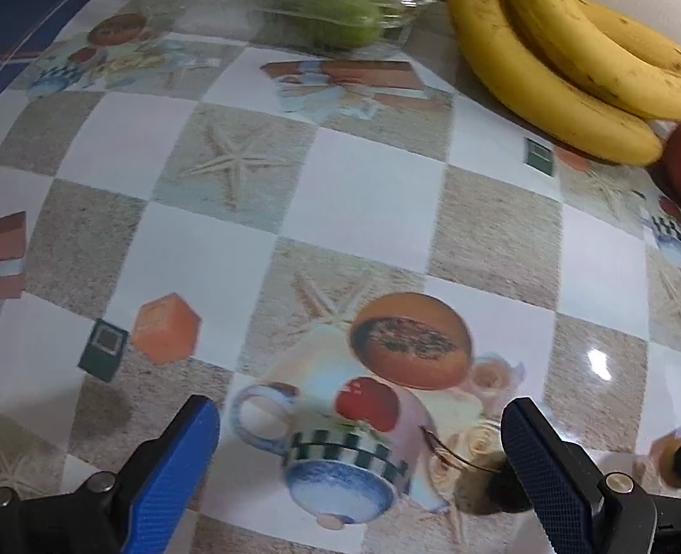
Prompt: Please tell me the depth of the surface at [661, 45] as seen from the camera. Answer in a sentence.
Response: The z-distance from the camera to the surface at [661, 45] is 17.3 cm.

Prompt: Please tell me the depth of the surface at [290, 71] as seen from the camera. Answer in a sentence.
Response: The z-distance from the camera to the surface at [290, 71] is 21.0 cm.

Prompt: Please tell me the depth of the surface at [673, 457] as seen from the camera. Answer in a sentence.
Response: The z-distance from the camera to the surface at [673, 457] is 14.8 cm.

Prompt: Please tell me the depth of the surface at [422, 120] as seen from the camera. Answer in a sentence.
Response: The z-distance from the camera to the surface at [422, 120] is 20.3 cm.

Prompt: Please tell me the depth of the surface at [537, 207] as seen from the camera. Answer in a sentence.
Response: The z-distance from the camera to the surface at [537, 207] is 18.9 cm.

